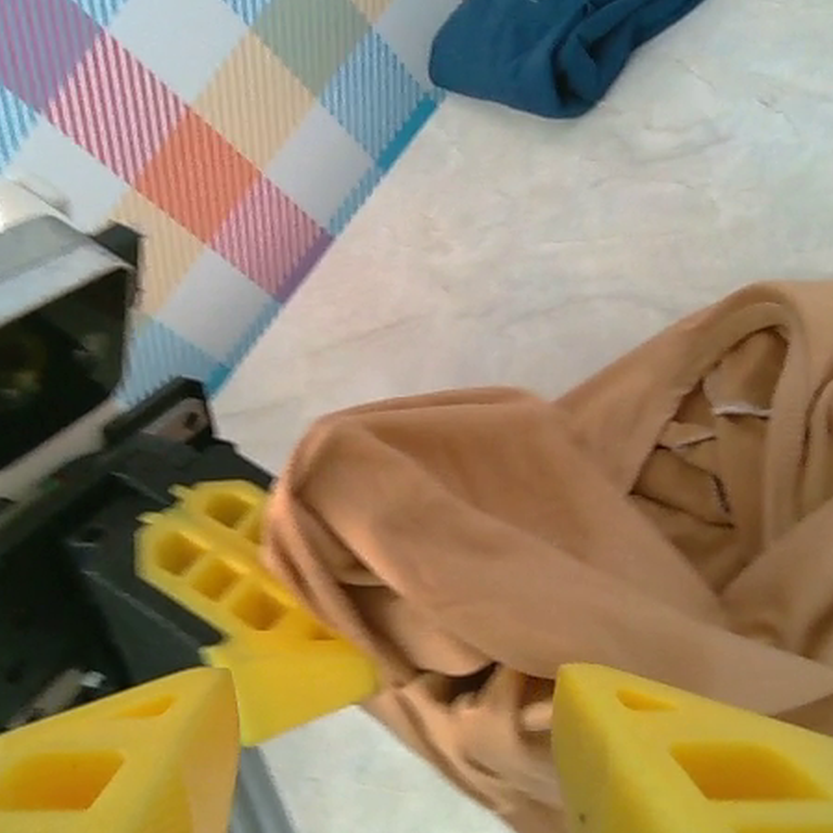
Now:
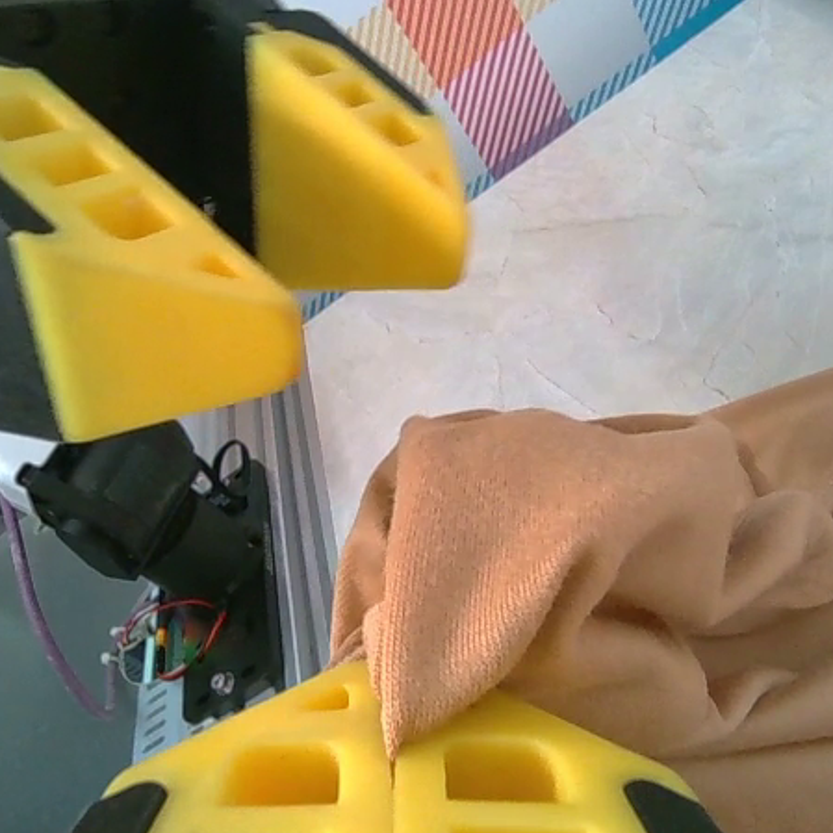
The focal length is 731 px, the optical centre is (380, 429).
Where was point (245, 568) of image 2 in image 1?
hidden
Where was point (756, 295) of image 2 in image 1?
[504, 373]
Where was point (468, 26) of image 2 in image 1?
[213, 186]
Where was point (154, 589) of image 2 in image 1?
hidden
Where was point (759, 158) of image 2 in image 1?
[478, 252]
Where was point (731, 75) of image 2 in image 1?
[440, 181]
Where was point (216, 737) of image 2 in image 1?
on the gripper
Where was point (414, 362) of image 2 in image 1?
hidden
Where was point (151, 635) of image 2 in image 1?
out of view
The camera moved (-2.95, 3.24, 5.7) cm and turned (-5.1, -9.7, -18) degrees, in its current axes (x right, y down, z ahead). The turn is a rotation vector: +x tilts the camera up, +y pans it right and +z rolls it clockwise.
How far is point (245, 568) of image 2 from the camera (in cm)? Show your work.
In image 1: hidden, so can't triangulate
Depth ≈ 46.2 cm
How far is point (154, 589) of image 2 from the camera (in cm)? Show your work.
In image 1: hidden, so can't triangulate
Depth ≈ 54.0 cm
